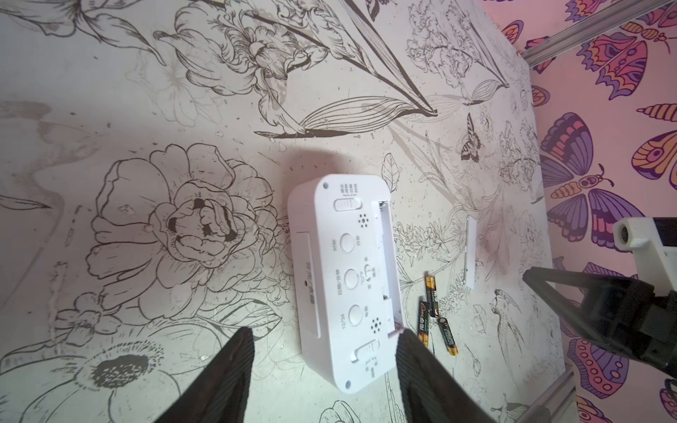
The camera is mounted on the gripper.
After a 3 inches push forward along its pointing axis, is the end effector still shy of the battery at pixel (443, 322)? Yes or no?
Yes.

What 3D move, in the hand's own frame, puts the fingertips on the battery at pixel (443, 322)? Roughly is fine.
The gripper should go 5 inches to the right, 6 inches down and 5 inches forward.

